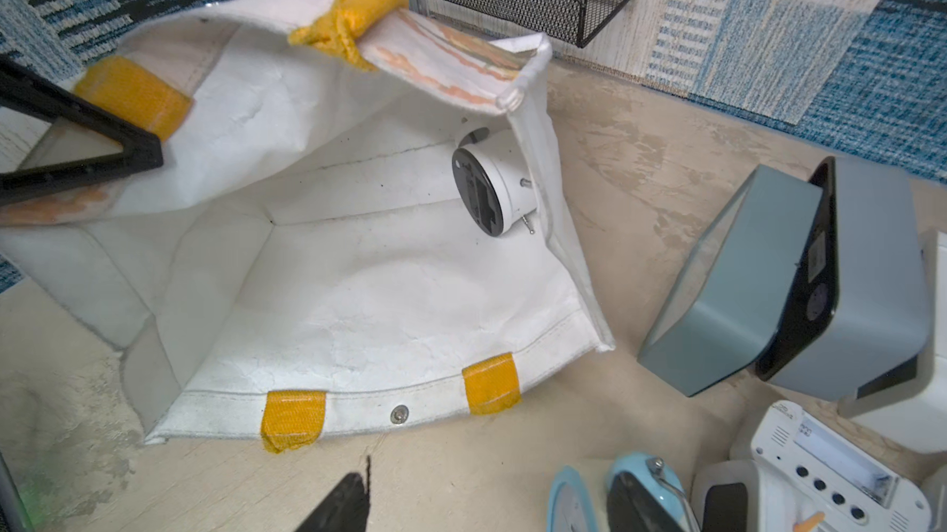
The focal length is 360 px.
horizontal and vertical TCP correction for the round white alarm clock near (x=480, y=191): Left by 1.0cm; up by 2.2cm
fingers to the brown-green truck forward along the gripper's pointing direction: Not in view
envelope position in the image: Can't see any envelope
